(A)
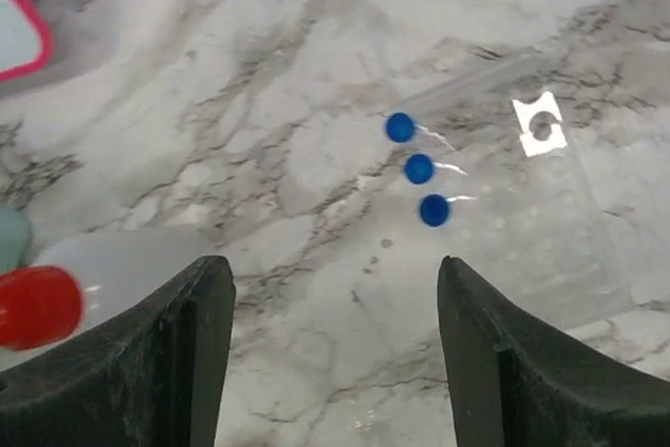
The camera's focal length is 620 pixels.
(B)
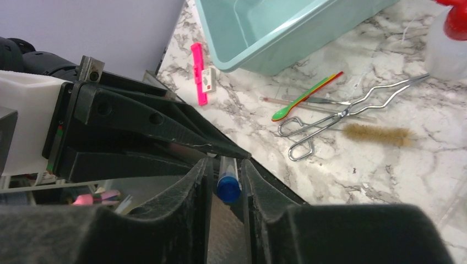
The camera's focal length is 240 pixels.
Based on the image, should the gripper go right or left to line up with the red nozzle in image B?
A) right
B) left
A) right
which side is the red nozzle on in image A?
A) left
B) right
A) left
